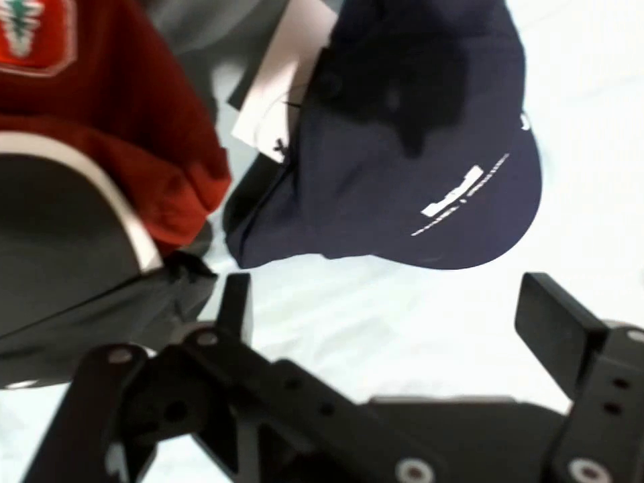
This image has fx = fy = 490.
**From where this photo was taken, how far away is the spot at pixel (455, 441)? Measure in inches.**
3.4 inches

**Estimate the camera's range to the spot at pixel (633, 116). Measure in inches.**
14.8 inches

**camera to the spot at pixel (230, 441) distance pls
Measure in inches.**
4.1 inches

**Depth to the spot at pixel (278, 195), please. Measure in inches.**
12.4 inches

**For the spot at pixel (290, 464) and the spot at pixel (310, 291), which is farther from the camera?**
The spot at pixel (310, 291)

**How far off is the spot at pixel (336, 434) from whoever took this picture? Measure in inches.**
3.1 inches

